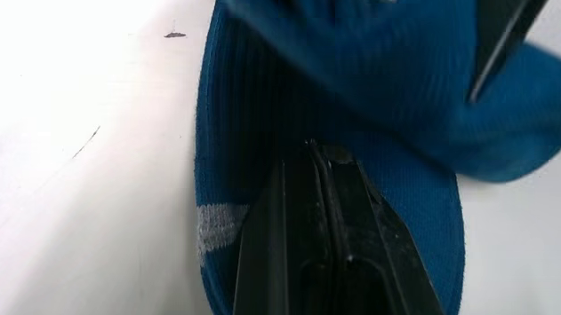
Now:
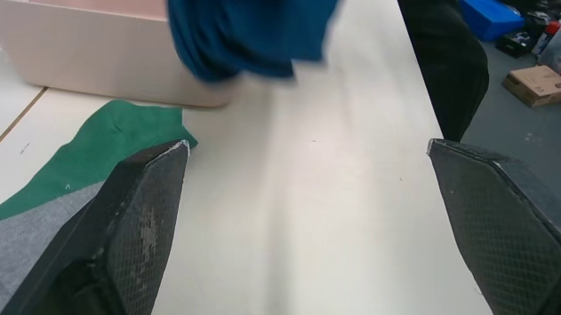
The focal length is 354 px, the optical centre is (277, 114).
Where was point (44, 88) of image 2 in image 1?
out of view
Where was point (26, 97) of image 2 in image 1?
out of view
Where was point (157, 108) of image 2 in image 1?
out of view
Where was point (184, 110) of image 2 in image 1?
out of view
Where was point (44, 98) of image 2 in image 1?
out of view
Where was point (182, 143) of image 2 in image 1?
on the gripper
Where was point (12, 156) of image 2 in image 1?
out of view
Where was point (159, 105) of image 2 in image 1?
out of view
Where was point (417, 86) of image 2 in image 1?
out of view
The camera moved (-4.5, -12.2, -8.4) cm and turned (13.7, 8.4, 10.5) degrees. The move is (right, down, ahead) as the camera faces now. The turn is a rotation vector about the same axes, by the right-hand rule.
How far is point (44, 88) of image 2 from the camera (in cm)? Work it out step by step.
In image 1: out of view, so can't triangulate
Depth ≈ 33.8 cm
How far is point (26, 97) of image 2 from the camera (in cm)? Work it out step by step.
In image 1: out of view, so can't triangulate
Depth ≈ 32.7 cm
